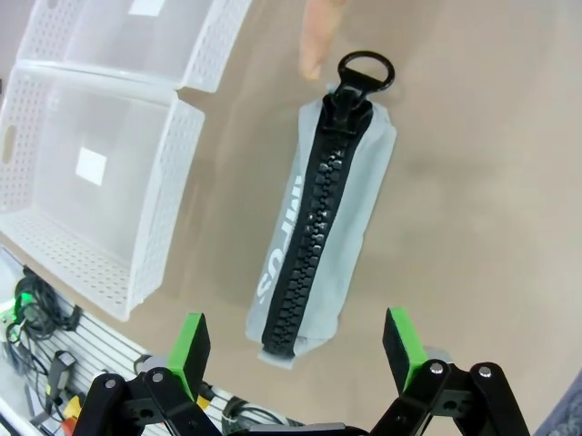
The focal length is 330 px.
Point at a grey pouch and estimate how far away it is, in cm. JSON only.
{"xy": [346, 131], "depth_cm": 20.3}
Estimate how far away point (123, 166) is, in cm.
33.3
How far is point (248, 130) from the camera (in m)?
0.300
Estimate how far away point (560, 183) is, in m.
0.241
